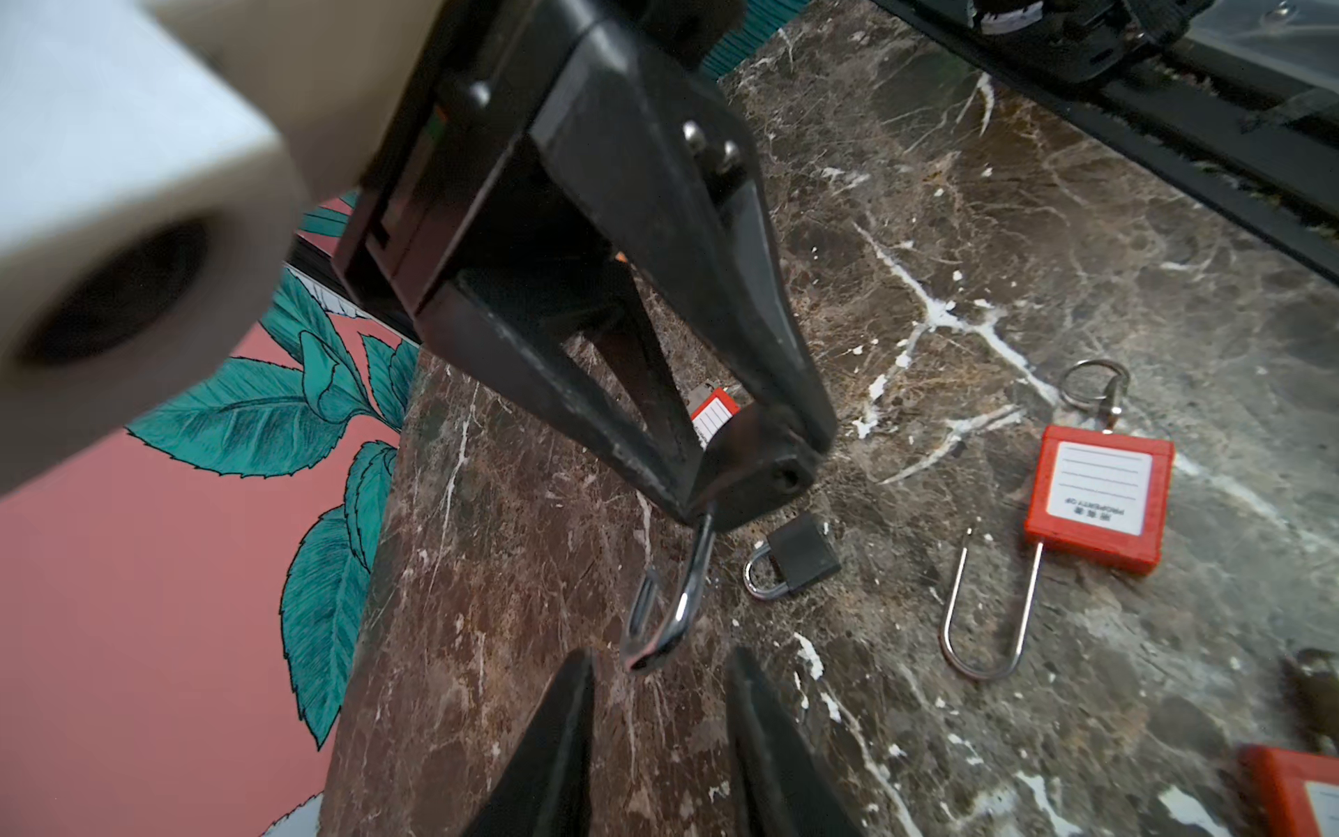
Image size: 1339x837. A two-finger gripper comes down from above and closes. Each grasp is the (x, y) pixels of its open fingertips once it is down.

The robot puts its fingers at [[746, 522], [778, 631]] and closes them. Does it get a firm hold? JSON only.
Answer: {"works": false, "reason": "slips"}

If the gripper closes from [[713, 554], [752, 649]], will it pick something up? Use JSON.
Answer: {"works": false, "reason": "misses"}

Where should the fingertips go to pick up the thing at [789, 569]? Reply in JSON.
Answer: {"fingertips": [[767, 519], [812, 614]]}

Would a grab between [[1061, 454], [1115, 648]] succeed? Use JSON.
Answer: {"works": false, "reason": "finger_hits_object"}

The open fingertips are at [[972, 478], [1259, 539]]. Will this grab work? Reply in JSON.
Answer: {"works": true}

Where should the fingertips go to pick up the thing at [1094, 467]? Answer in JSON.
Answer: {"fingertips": [[1001, 495], [1203, 540]]}

